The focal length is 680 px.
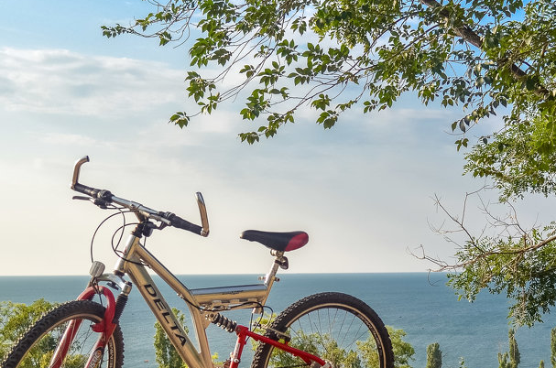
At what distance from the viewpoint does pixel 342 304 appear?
15.8 ft

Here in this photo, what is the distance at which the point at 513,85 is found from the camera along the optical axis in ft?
21.7

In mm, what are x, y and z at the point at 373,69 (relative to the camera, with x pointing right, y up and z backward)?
(1043, 1240, -7378)

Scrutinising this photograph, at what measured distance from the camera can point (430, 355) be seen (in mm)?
52584

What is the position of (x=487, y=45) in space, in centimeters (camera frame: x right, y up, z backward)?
(174, 115, -556)

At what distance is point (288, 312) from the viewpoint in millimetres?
4617

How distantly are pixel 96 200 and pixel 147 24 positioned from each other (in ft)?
12.9

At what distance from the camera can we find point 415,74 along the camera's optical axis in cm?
748

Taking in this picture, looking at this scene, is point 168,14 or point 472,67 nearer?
point 472,67

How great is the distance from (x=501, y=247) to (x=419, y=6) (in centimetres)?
569

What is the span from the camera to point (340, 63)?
732 cm

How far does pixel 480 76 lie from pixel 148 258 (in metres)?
3.72

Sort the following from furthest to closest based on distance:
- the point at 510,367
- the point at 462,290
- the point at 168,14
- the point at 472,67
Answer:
the point at 510,367 → the point at 462,290 → the point at 168,14 → the point at 472,67

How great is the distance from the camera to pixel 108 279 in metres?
4.31

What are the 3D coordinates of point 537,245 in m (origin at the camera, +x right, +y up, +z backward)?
(4.49, -1.07, -11.35)

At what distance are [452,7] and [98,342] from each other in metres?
4.67

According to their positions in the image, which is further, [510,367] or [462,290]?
[510,367]

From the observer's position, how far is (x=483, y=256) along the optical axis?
11481 millimetres

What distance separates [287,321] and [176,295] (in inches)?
30.1

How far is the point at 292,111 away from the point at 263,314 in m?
3.36

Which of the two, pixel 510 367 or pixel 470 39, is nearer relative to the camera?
pixel 470 39

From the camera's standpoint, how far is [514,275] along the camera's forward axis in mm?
11819

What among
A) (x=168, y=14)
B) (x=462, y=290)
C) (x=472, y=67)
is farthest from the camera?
(x=462, y=290)
